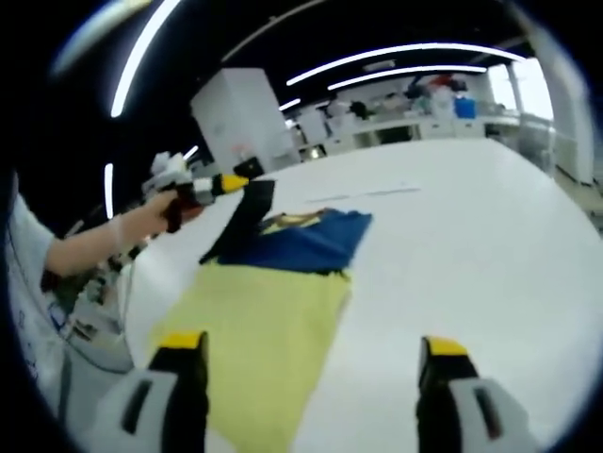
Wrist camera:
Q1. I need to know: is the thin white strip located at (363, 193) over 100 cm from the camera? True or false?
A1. False.

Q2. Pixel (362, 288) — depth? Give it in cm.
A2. Roughly 22.7 cm.

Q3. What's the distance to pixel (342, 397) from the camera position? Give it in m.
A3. Roughly 0.130 m.

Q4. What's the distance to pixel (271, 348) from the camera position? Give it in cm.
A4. Roughly 19.5 cm.

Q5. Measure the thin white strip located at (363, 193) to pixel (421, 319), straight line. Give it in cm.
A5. Roughly 35.0 cm.

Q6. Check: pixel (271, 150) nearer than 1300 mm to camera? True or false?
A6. False.

